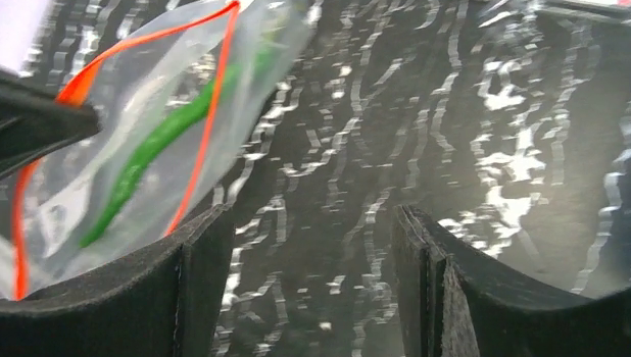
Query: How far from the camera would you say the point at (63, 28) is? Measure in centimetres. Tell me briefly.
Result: That's 56.2 cm.
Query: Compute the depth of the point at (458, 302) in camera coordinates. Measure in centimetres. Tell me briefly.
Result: The depth is 7.4 cm.
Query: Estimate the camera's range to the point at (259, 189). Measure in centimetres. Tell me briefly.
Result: About 40.9 cm.
